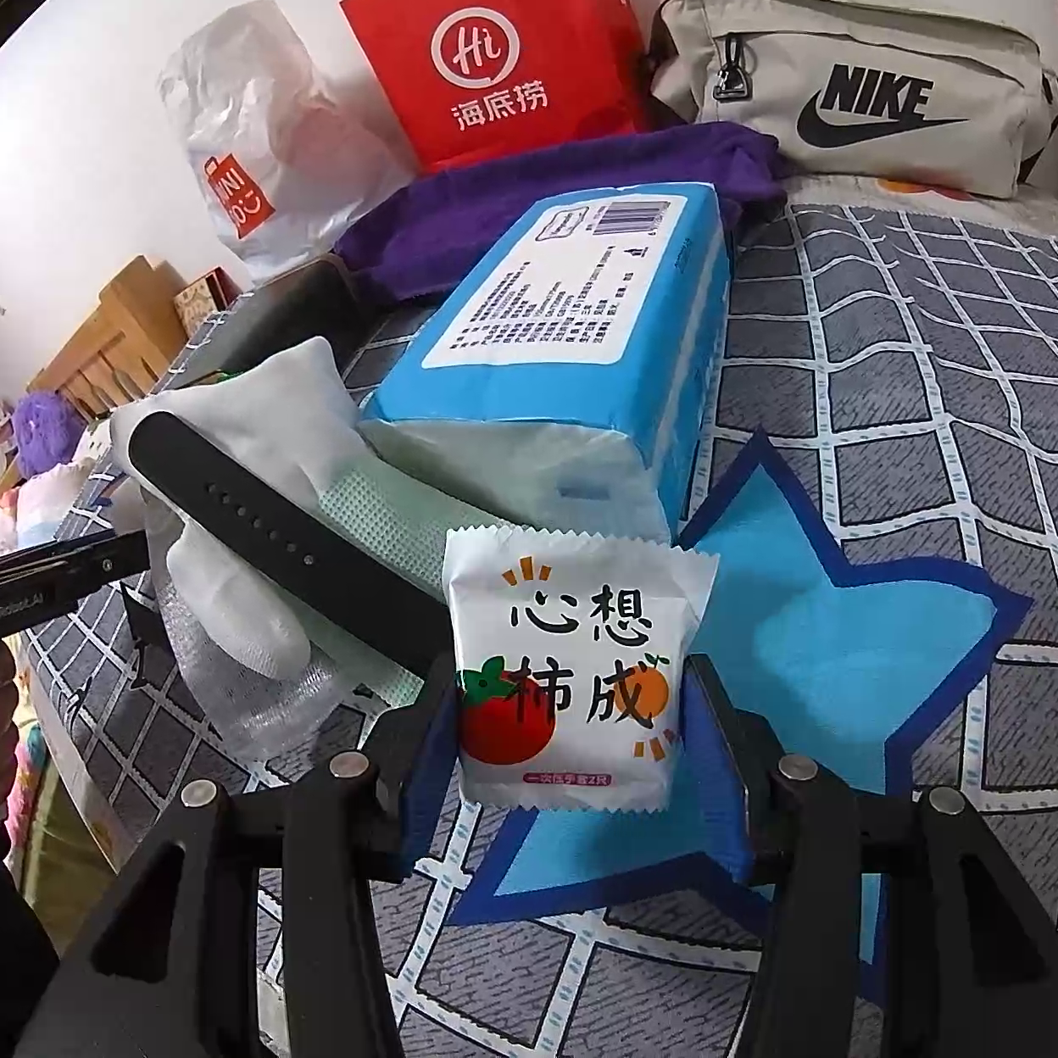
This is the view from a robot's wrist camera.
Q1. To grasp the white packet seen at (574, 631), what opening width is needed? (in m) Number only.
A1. 0.05

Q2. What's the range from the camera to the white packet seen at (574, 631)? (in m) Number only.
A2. 0.11

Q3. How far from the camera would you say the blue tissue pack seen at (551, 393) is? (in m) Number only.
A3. 0.13

